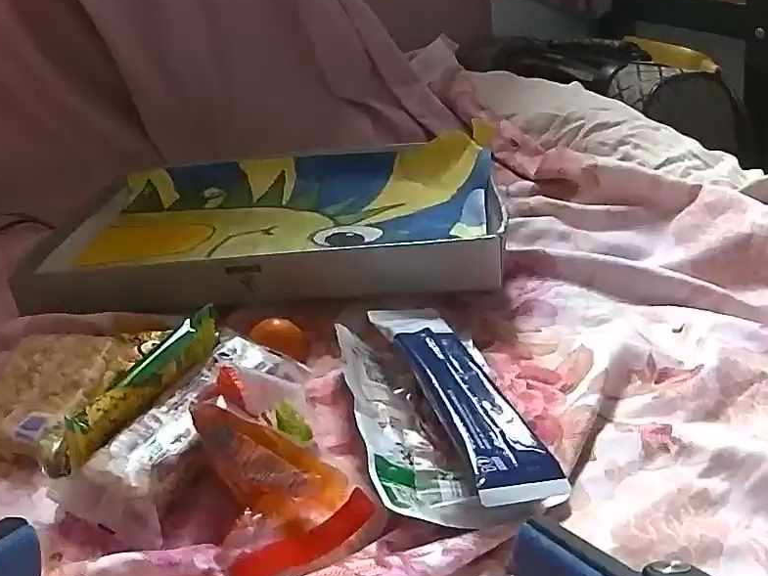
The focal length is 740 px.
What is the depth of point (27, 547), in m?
0.125
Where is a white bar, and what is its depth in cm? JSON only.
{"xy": [152, 453], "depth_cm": 35.1}
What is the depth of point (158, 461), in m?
0.348
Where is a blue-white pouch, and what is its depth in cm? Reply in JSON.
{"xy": [455, 419], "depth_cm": 34.9}
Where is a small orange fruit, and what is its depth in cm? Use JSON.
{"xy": [279, 335], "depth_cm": 44.8}
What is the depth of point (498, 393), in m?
0.365
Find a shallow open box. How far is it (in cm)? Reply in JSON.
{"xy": [269, 277], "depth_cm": 48.6}
